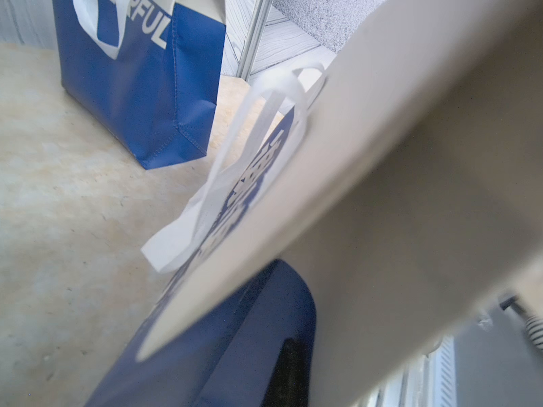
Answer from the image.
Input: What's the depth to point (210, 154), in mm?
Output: 420 millimetres
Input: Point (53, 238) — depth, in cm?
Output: 23.0 centimetres
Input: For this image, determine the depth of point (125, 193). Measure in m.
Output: 0.294 metres
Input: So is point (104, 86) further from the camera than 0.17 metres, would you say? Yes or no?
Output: yes
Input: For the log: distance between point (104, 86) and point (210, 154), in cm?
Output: 15.8 centimetres
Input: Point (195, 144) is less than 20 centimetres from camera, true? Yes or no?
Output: no
